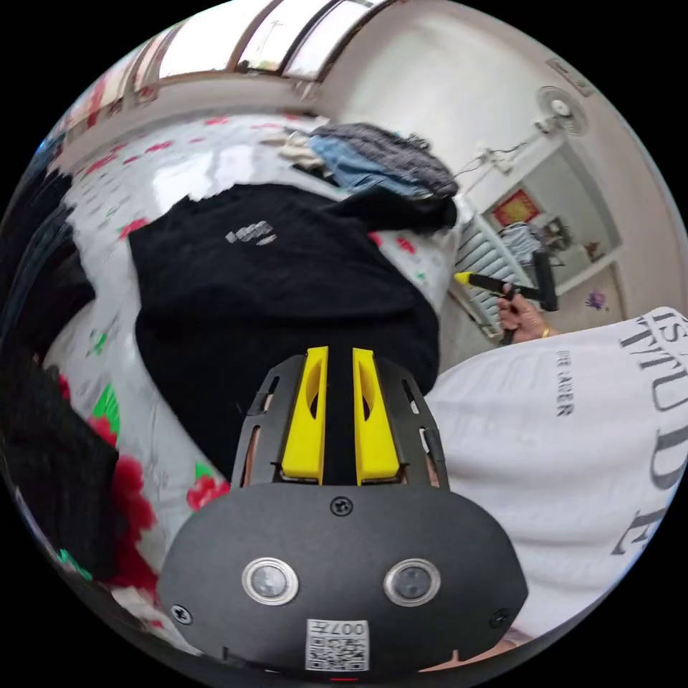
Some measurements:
Seen from the camera, the radiator at pixel column 486, row 251 lies at a depth of 1454 millimeters.
The nearer to the camera, of the surface at column 504, row 267 and the surface at column 193, row 205, is the surface at column 193, row 205.
Measured from the camera, the surface at column 276, row 516 is 42 millimeters away.
The estimated distance from the surface at column 289, row 328 to the radiator at pixel column 486, row 251 is 2007 millimeters.
Relative to the camera, the surface at column 289, row 328 sits at a depth of 300 millimeters.
The z-distance from the camera to the surface at column 507, row 268 is 1435 millimeters.
The photo places the surface at column 239, row 345 at a depth of 260 millimeters.
From where the picture was taken, the surface at column 296, row 341 is about 297 millimeters away.
